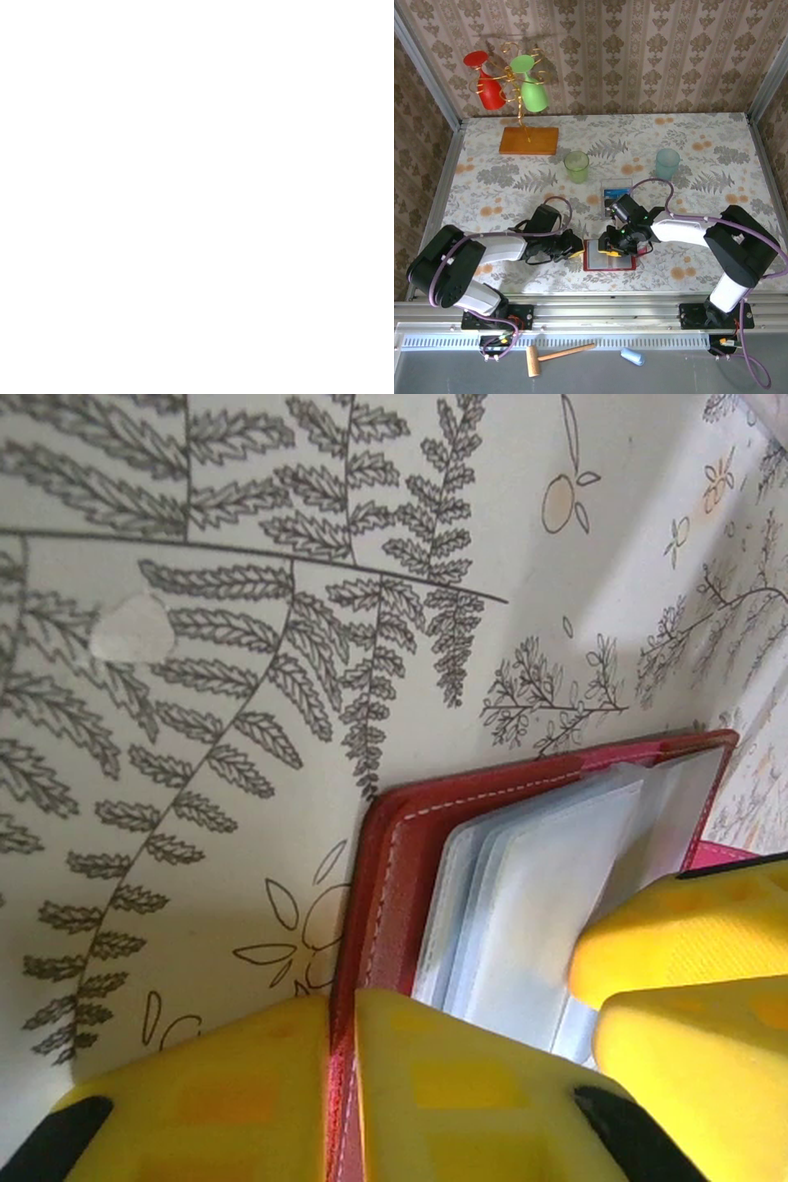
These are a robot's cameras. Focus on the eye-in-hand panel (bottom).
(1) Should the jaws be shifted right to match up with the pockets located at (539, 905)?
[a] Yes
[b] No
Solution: [a]
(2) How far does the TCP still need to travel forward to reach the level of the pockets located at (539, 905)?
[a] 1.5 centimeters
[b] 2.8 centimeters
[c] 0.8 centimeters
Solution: [b]
